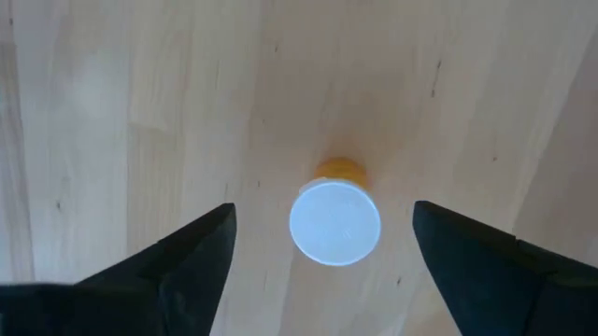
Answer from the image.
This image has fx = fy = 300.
Operator: Is the orange bottle at [335, 217] left or right of the gripper, and by how much in centimeters? Leave out the unit. Count right as positive.
Robot: +0.9
Operator: I need the approach-axis distance from the fingertips to the orange bottle at [335, 217]. (Unit: centimeters) Leave out the unit.
Robot: 3.5
